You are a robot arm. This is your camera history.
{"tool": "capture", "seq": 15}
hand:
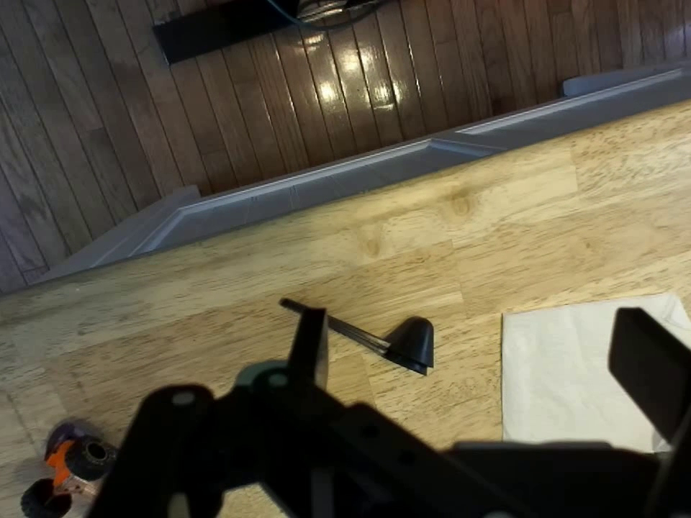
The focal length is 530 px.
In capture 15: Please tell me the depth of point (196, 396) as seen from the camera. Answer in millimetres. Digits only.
109

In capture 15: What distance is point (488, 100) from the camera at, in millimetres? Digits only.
1246

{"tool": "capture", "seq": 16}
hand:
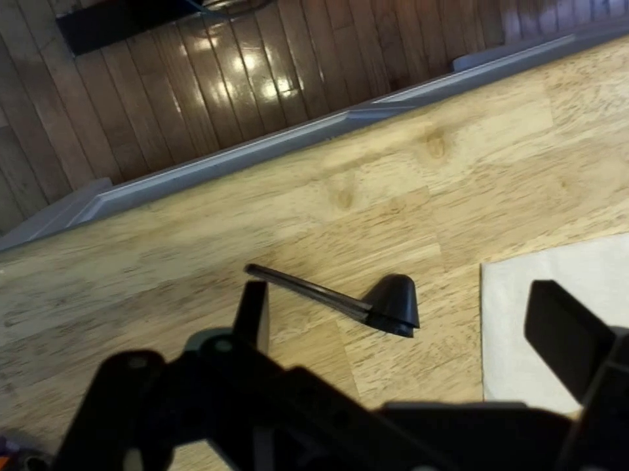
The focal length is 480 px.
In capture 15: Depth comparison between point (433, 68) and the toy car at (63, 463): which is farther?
point (433, 68)

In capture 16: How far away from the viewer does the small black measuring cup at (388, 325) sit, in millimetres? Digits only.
290

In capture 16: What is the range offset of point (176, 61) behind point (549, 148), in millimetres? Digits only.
758

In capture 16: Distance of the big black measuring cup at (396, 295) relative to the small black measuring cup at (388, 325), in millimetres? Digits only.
19

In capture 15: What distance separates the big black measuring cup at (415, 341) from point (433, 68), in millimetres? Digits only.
1003

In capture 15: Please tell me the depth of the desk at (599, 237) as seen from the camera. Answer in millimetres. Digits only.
376

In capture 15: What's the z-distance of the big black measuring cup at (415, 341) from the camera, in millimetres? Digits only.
355

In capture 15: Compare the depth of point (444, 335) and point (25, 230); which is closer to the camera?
point (444, 335)

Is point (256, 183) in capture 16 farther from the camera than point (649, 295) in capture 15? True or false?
false

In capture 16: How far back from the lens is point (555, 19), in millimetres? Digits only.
1319

